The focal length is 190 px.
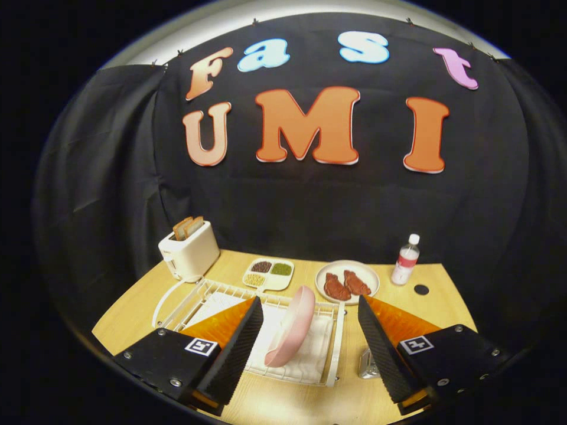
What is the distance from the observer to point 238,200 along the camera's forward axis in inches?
30.53

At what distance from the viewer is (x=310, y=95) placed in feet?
1.717

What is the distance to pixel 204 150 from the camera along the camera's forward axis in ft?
2.445

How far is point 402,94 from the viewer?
0.415 meters

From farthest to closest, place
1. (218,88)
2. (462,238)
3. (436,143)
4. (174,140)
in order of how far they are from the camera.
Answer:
(174,140), (218,88), (462,238), (436,143)

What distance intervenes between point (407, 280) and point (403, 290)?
3.6 centimetres

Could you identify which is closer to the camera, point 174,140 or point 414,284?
point 414,284

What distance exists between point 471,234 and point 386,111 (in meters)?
0.607

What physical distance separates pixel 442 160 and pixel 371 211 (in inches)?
12.83

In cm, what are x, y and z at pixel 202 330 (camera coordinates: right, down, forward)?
(-5.1, 7.7, 8.6)

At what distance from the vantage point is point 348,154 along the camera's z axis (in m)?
0.558

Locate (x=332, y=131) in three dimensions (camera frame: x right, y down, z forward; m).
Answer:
(0.147, -0.296, 0.546)

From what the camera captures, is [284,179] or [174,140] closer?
[284,179]

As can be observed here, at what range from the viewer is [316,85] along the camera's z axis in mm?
504

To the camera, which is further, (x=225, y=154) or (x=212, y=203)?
(x=212, y=203)

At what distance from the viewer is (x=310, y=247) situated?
73.0cm

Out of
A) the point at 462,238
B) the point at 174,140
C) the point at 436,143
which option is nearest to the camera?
the point at 436,143

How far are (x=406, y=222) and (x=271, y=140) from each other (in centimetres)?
56.5

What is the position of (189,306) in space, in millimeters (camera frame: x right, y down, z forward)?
(-274, 294, 437)

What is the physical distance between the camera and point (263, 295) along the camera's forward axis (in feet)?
1.386

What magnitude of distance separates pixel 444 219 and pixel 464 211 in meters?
0.097

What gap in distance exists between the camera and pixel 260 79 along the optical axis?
1.811 ft

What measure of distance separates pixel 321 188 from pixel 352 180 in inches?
4.17
